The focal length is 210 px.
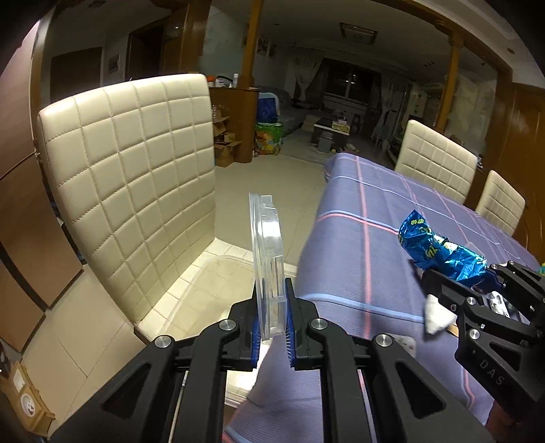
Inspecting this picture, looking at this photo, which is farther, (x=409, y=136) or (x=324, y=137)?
(x=324, y=137)

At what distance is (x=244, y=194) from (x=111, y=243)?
1534 millimetres

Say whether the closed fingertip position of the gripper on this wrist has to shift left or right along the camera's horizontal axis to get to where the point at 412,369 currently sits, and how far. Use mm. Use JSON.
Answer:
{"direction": "right", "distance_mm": 47}

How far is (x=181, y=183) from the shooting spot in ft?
1.404

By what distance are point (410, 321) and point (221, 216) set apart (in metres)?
1.451

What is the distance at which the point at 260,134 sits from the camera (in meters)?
2.397

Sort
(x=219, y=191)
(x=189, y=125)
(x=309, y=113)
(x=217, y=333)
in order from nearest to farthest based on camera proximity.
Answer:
1. (x=217, y=333)
2. (x=189, y=125)
3. (x=219, y=191)
4. (x=309, y=113)

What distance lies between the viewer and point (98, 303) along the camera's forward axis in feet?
2.604

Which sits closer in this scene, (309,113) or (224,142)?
(224,142)

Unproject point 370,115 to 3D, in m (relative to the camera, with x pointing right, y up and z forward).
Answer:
(2.701, 3.207, 4.671)

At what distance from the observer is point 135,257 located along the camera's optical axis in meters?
0.350

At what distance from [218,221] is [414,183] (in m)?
1.254

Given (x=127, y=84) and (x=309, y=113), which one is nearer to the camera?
(x=127, y=84)

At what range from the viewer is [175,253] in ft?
1.609

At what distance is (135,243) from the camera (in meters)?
0.344

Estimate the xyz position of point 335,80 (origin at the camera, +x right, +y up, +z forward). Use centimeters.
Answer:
(171.0, 414.3, 448.0)

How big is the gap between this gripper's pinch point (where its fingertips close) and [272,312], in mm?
43

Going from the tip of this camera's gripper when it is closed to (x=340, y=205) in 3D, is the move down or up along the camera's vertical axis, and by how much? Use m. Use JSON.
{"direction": "up", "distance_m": 0.079}

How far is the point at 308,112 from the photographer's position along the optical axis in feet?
14.721

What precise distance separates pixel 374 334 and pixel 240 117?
88.62 inches

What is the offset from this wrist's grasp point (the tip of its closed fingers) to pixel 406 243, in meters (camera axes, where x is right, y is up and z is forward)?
(0.099, 0.026, 0.002)

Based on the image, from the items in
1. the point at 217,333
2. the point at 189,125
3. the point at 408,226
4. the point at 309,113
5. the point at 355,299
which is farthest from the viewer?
the point at 309,113

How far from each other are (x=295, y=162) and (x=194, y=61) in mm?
1838

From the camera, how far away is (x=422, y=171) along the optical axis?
646 mm

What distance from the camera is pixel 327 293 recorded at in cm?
20.4

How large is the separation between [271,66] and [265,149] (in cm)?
288.5

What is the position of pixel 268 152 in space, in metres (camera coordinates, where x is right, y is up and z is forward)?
(-0.050, 1.009, 2.552)
